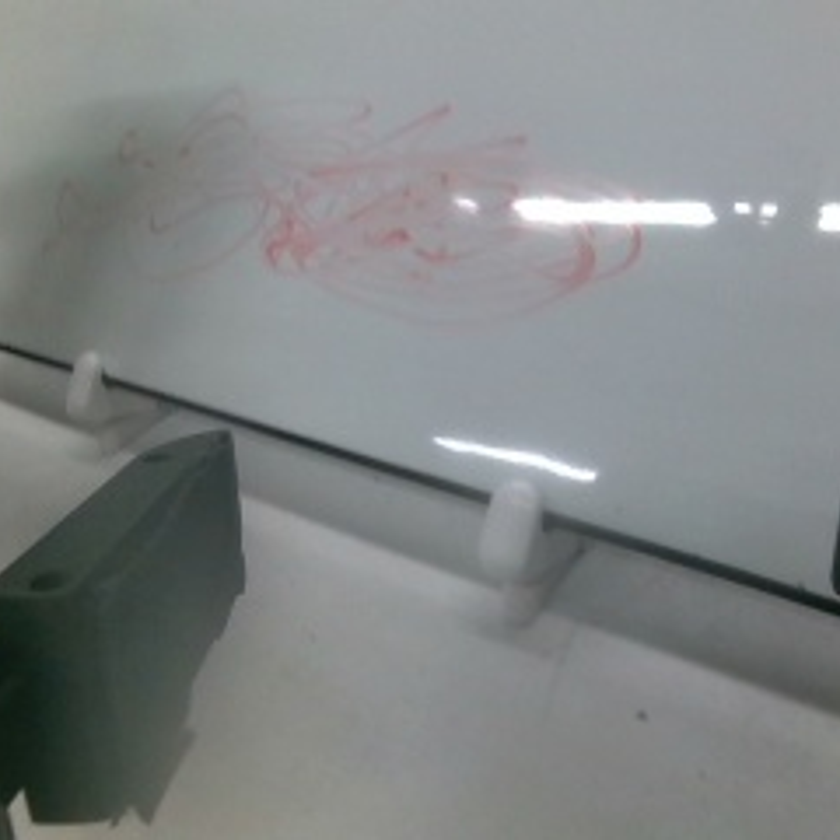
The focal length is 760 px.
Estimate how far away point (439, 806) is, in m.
0.152
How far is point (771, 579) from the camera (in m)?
0.148
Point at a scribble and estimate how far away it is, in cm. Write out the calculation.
Position in the image: (365, 208)
Edge pixels: (337, 292), (361, 104)
Span in pixels = sqrt((361 - 337)^2 + (292 - 104)^2) = 190 px
Actual span: about 5.2 cm
Depth = focal length * actual span / span in pixels = 760 * 5.2 / 190 = 20.8 cm
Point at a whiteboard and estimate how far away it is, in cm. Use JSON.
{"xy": [589, 246], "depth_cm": 17.1}
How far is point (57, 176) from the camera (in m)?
0.278
